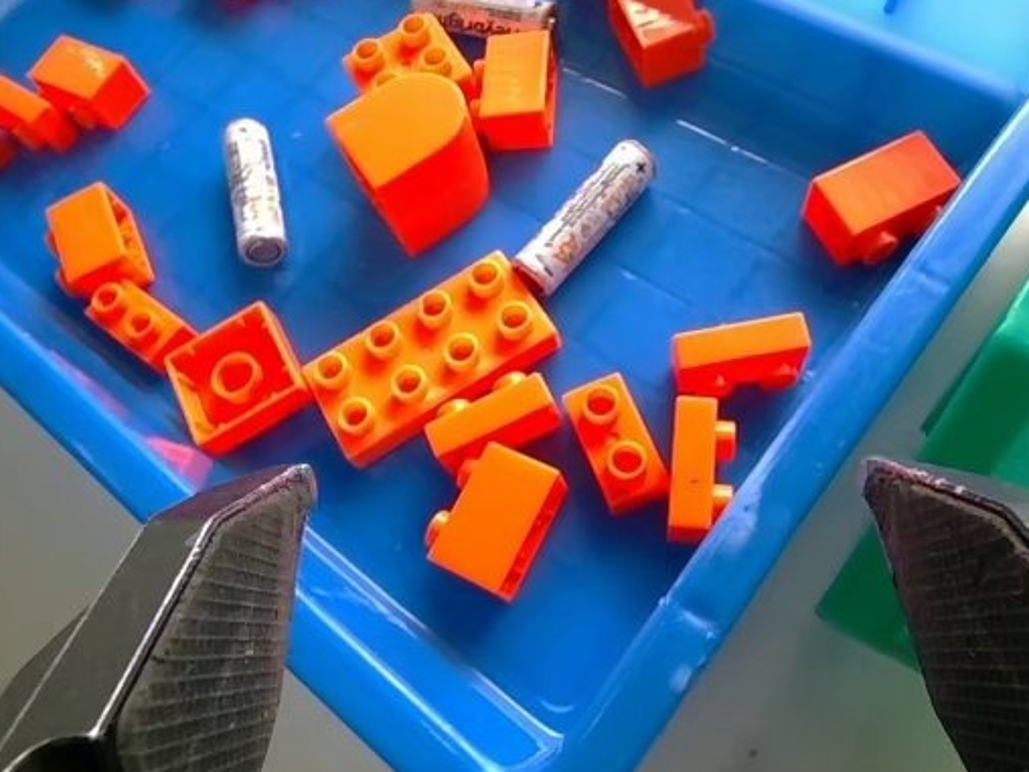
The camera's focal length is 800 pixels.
If a reach ended at the rounded orange block at (408, 142) instead of the battery at (584, 219), which way must the arm go to fix it, right or left?
Answer: Right
With the origin at the battery at (584, 219) and x increasing to the left in the image, is the rounded orange block at (408, 142)'s x coordinate positive or negative?
Answer: Positive
